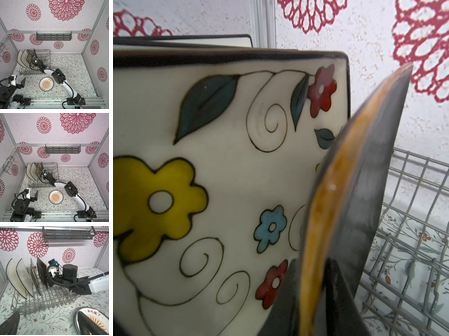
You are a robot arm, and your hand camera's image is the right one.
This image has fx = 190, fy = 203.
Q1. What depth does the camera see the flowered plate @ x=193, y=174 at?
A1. 10.9 centimeters

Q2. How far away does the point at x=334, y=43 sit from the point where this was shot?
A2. 33.4 centimeters

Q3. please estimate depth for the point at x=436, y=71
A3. 23.3 centimeters

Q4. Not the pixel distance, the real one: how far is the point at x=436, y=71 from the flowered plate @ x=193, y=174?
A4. 32.4 centimeters

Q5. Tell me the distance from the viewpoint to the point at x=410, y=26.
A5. 23.8 centimeters

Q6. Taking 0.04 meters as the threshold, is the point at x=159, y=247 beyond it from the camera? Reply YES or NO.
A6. YES

